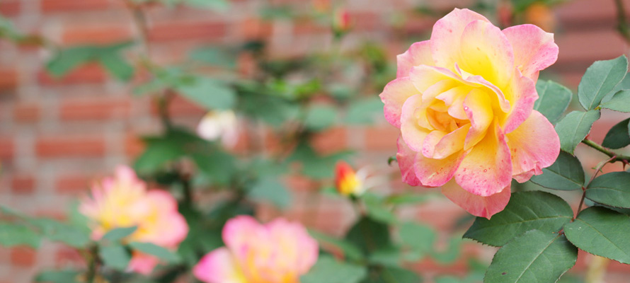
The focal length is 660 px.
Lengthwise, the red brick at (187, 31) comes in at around 165 mm.
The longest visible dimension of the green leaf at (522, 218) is 60 mm.
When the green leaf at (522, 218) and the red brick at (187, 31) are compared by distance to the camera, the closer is the green leaf.
